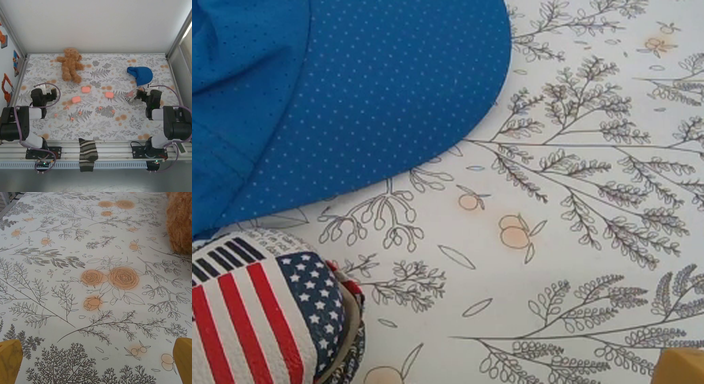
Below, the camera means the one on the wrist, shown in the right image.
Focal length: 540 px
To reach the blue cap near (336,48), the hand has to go left.
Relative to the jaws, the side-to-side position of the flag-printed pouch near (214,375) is 3.7cm to the left.
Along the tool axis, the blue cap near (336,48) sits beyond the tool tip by 11.8cm.
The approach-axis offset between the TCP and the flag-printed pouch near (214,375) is 2.0cm.
